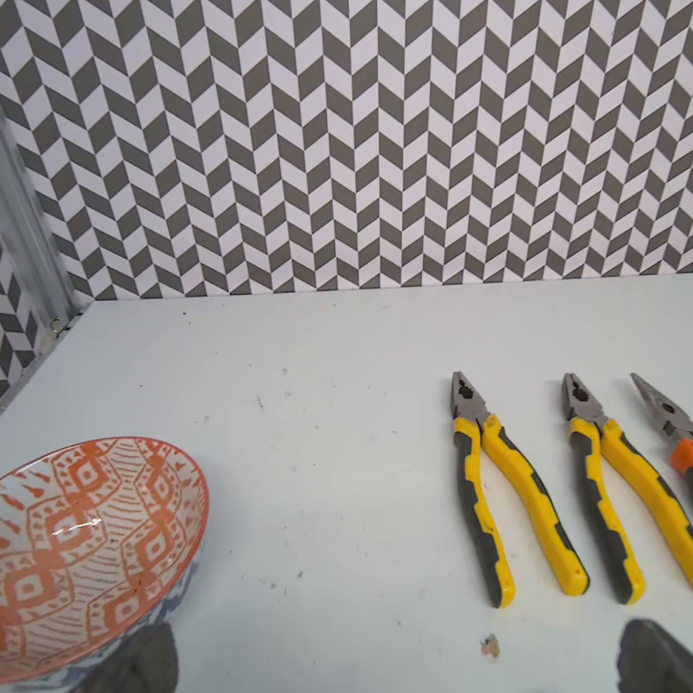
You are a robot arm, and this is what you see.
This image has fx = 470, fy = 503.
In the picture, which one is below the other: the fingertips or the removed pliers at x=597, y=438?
the fingertips

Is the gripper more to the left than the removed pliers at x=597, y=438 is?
yes

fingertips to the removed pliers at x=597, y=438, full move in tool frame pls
right by 0.151 m, down by 0.097 m and forward by 0.201 m

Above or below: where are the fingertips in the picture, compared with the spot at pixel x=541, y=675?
above

